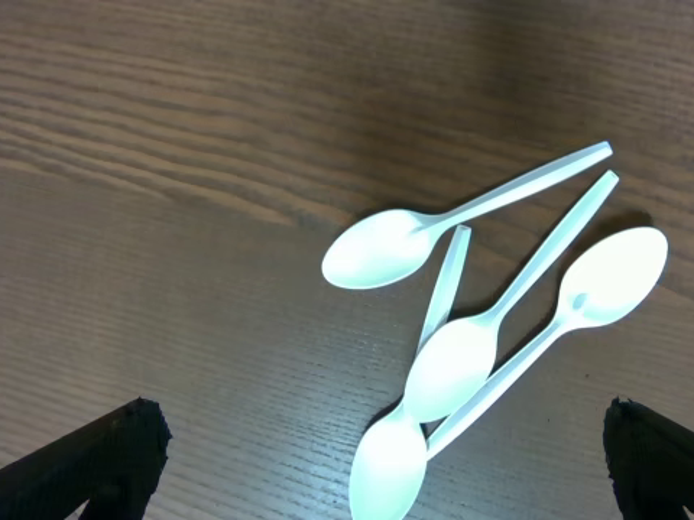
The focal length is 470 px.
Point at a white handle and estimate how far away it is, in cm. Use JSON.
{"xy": [567, 166], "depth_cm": 25.3}
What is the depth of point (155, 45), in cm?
27.6
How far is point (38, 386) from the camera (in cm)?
27.1
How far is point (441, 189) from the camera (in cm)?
25.9
